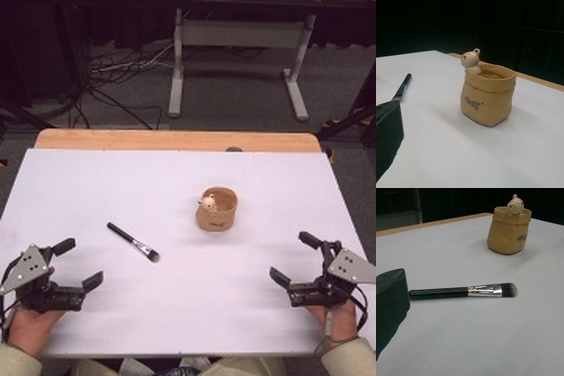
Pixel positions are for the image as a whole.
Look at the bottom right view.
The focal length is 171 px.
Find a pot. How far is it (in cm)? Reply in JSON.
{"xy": [507, 232], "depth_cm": 32.1}
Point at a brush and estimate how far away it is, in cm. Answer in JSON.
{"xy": [463, 292], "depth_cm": 21.9}
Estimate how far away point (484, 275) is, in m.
0.277
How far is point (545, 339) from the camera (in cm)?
17.9
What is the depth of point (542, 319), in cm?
20.3
